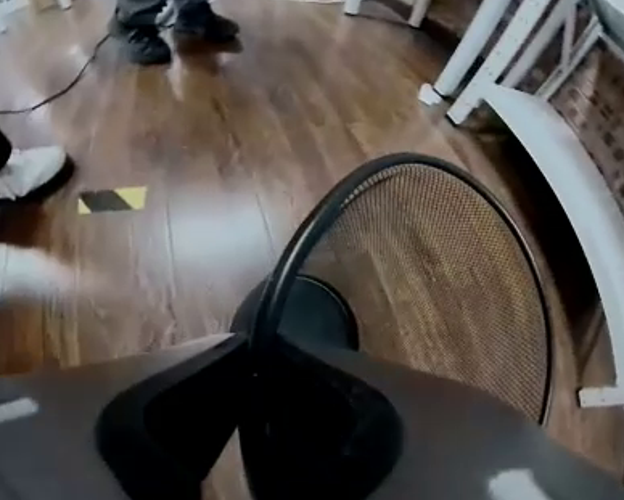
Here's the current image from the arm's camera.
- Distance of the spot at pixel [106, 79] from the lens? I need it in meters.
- Approximately 0.431 meters.
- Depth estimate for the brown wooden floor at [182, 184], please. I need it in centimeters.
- 38.7 centimeters or so.
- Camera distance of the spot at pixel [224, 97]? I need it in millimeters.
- The camera is 493 millimeters from the spot at pixel [224, 97].
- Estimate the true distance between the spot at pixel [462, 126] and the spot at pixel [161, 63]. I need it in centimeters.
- Close to 97.2 centimeters.
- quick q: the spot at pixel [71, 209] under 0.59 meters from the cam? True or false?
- True
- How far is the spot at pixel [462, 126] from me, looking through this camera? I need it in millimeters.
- I'd say 711 millimeters.
